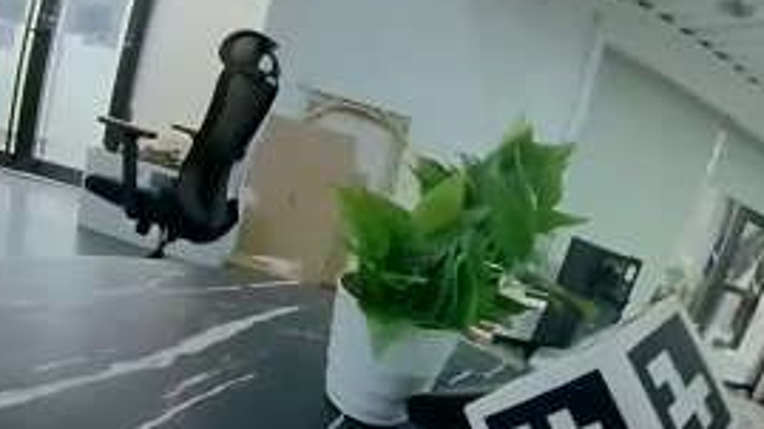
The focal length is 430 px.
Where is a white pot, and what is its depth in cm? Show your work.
Position in the image: (367, 384)
Edges: (329, 346), (427, 385)
Size in the image = √((427 - 329)² + (385 - 346)²) = 105 px
Physical size ≈ 8.1 cm
Depth = focal length × physical size / size in the image = 430 × 8.1 / 105 = 33.2 cm
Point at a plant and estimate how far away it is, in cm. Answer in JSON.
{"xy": [438, 262], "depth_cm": 29.5}
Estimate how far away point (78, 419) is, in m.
0.245
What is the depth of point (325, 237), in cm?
279.2
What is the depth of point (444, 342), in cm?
30.6
